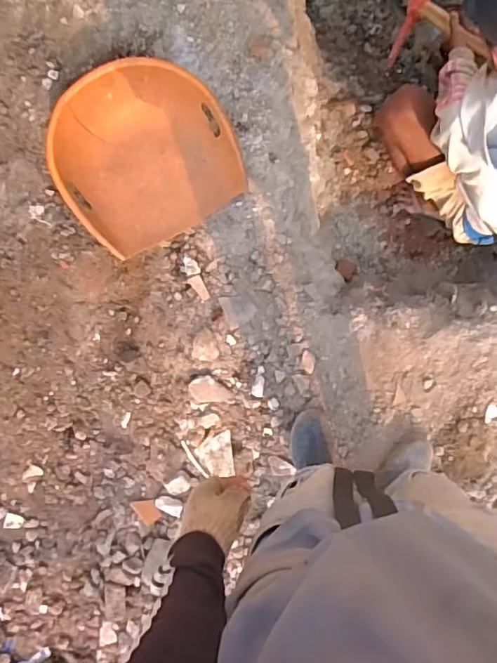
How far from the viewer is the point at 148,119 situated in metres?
1.31

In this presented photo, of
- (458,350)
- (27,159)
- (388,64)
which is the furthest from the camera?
(388,64)

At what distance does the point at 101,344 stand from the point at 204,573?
3.082 ft

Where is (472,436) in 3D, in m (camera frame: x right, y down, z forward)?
(0.542, 0.255, 1.269)

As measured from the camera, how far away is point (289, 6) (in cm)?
153.5

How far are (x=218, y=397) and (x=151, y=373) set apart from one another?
0.18 meters

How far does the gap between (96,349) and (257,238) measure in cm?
50.6

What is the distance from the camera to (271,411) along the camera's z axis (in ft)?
4.33

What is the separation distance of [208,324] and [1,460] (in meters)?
0.64

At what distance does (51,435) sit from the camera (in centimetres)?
133.3

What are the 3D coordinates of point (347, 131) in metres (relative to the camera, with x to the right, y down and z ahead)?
(0.309, -0.625, 1.637)

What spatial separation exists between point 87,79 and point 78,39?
0.711 feet

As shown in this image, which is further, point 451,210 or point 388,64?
point 388,64

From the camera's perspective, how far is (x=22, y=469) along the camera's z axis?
4.421 feet

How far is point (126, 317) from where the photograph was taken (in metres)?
1.36

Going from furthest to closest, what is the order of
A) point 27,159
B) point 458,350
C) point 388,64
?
point 388,64 → point 27,159 → point 458,350

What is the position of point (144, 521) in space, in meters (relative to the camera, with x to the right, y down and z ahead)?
(-0.261, 0.476, 1.312)

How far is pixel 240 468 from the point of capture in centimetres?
132.3

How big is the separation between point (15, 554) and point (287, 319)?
906 mm

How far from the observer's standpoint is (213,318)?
1.32m

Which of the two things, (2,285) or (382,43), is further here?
(382,43)

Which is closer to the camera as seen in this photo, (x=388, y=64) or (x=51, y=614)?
(x=51, y=614)

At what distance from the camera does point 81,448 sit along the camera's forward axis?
1339 millimetres
